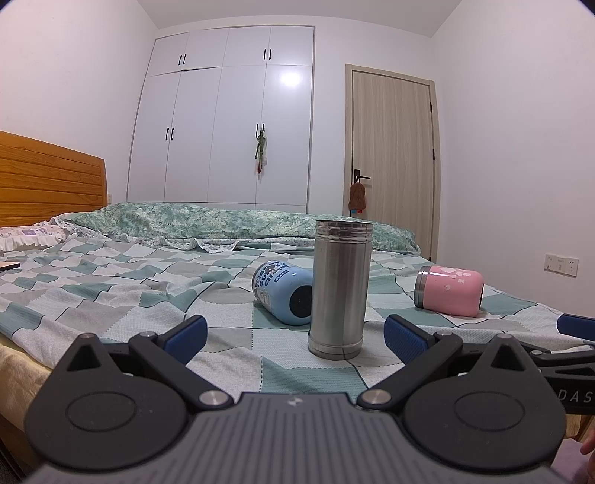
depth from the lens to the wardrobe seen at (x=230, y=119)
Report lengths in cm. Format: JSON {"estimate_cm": 213.0}
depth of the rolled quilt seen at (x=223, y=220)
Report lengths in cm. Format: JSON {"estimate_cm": 116.4}
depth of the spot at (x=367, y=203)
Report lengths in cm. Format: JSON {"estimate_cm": 220.7}
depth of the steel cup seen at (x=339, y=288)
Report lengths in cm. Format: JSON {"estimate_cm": 26.4}
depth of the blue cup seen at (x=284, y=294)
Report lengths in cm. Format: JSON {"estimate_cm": 35.2}
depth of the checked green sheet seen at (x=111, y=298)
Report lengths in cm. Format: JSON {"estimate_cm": 35.8}
